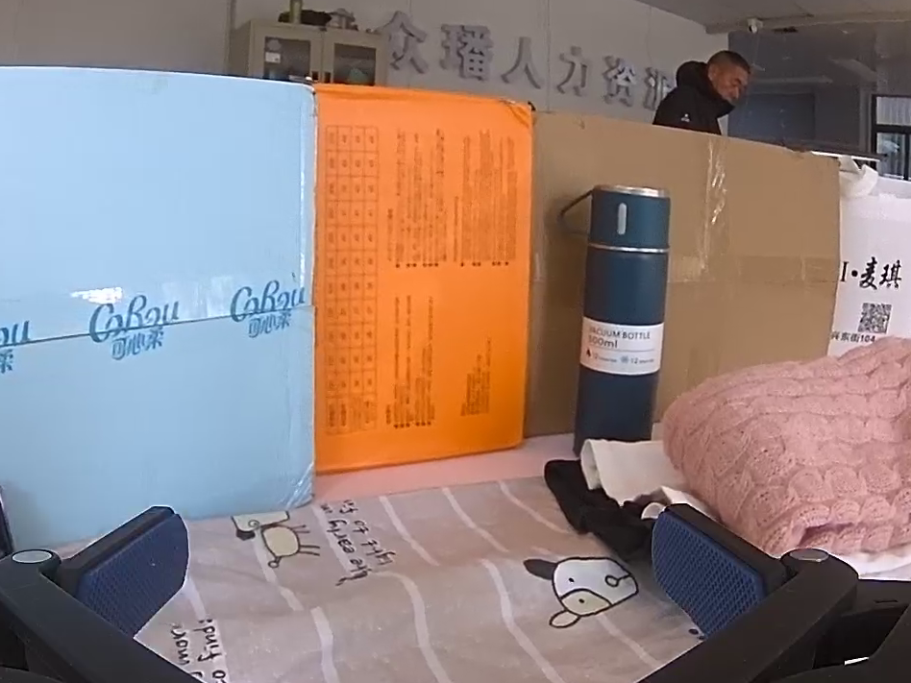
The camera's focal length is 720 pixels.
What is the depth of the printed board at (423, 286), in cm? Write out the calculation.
True size: about 28.9 cm
Edges: (423, 90), (423, 460)
Apparent size = 460 - 90 = 370 px
Distance = focal length * true size / apparent size = 720 * 28.9 / 370 = 56.2 cm
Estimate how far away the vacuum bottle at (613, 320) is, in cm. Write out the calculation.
True size: about 6.6 cm
Edges: (582, 319), (663, 324)
Apparent size = sqrt((663 - 582)^2 + (324 - 319)^2) = 81 px
Distance = focal length * true size / apparent size = 720 * 6.6 / 81 = 58.7 cm
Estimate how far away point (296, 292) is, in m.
0.444
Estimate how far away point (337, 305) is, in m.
0.521
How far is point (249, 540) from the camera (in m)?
0.398
